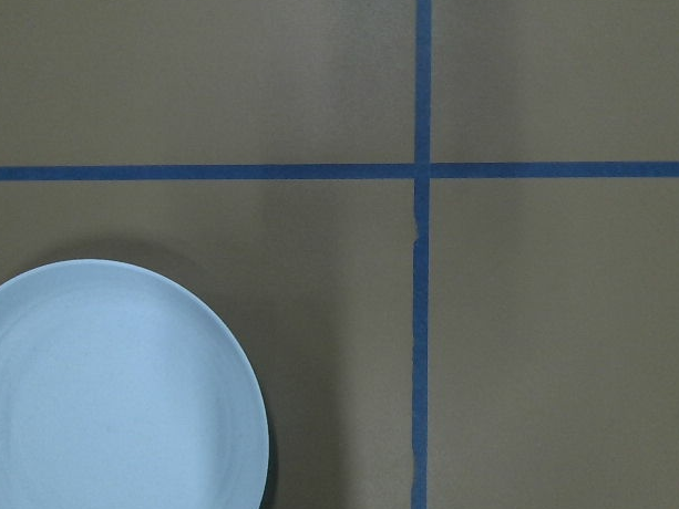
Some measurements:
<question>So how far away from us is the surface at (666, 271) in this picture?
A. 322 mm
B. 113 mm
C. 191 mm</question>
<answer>A.</answer>
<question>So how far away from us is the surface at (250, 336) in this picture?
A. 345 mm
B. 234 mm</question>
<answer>A.</answer>
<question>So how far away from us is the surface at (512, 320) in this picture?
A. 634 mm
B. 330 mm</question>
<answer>B.</answer>
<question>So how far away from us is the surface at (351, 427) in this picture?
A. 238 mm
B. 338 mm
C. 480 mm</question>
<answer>B.</answer>
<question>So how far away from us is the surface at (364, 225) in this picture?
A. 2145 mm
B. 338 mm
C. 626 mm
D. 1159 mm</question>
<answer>B.</answer>
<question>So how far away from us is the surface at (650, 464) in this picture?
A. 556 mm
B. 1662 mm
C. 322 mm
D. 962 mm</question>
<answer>C.</answer>
